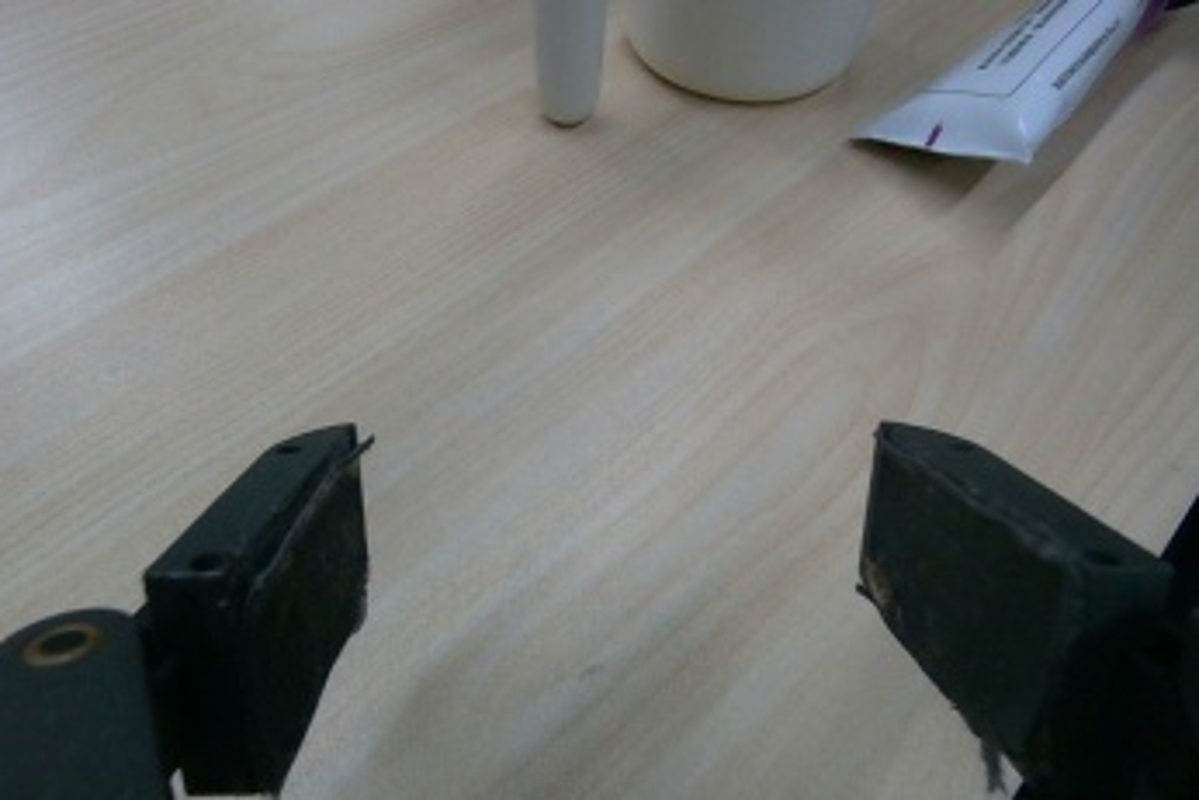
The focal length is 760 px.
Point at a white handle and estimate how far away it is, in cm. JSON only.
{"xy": [570, 95], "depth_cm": 20.0}
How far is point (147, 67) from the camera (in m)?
0.225
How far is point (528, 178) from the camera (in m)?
0.198
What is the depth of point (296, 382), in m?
0.158
